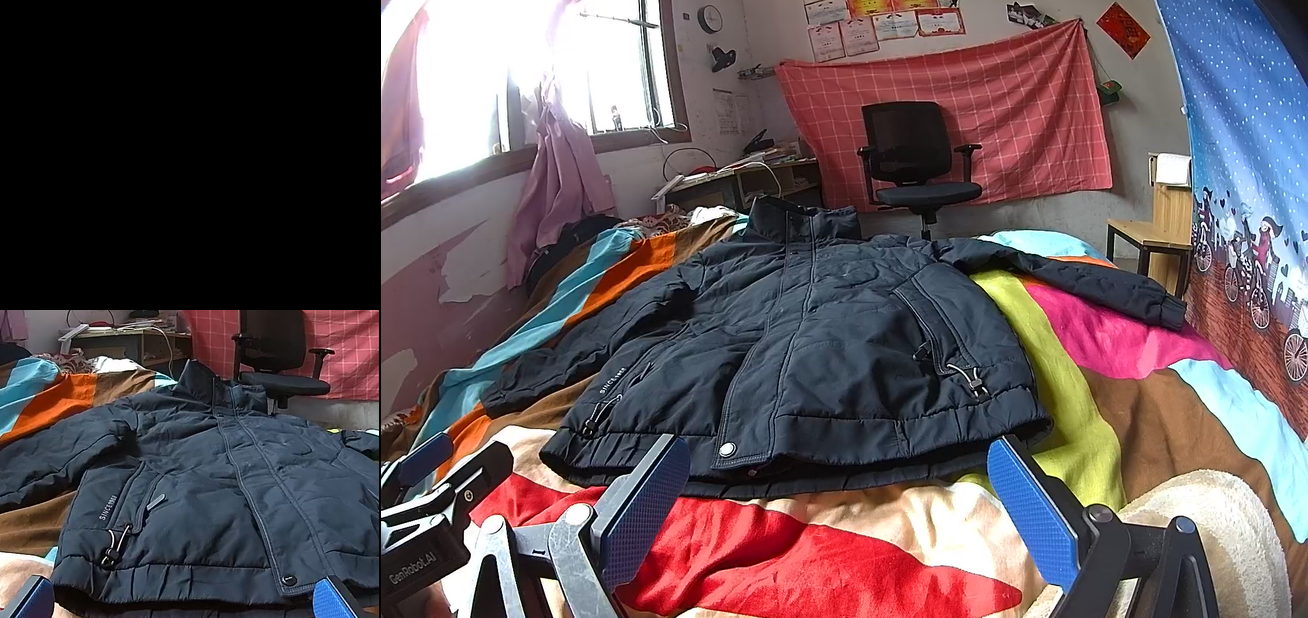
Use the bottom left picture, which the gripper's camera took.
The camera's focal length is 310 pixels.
What is the distance between the camera and the dark navy padded jacket located at (230, 498)? (in inches)
=> 14.4 inches
What's the distance from my viewpoint to the surface at (344, 311)? (in inches)
=> 69.9 inches
For the log: distance between the surface at (87, 560) and the dark navy padded jacket located at (230, 498)? (in inches)
=> 7.2 inches
Checking: how far is the surface at (370, 532) from my camera right now? (in inches)
=> 11.9 inches
